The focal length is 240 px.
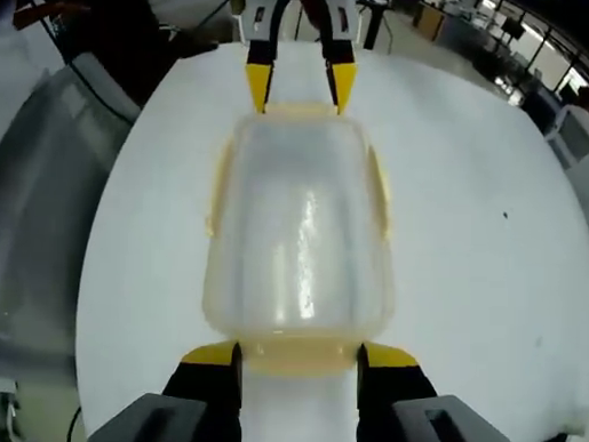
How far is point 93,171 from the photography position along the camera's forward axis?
0.874 feet

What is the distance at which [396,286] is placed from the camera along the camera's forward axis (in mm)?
216

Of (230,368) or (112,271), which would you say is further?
(112,271)

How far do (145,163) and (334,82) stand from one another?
24.9 centimetres

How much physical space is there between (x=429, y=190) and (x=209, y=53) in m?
0.535

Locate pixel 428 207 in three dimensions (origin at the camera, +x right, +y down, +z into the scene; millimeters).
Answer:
(162, -19, 263)

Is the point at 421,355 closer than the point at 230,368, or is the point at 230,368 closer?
the point at 230,368

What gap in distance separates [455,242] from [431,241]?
38 millimetres

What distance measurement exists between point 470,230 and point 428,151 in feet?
0.436

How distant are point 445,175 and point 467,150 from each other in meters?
0.112

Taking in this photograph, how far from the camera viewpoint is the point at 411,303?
0.208 meters

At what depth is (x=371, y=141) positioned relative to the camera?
1.012ft

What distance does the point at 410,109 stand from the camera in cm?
36.5

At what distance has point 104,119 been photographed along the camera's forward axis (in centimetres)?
26.9

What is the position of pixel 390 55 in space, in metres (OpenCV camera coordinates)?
(0.252, -0.450, 0.501)

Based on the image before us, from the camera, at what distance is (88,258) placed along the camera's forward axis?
206mm

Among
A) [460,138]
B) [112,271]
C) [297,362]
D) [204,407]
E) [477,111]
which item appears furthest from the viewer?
[477,111]

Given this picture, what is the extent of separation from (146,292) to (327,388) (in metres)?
0.190

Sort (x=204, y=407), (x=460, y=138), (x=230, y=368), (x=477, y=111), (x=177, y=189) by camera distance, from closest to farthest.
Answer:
(x=204, y=407) < (x=230, y=368) < (x=177, y=189) < (x=460, y=138) < (x=477, y=111)

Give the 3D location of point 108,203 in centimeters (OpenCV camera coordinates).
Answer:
(-23.6, -2.7, 24.1)

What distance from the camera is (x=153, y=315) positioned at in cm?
18.8

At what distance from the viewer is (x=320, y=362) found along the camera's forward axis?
0.348 feet

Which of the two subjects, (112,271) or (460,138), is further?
(460,138)
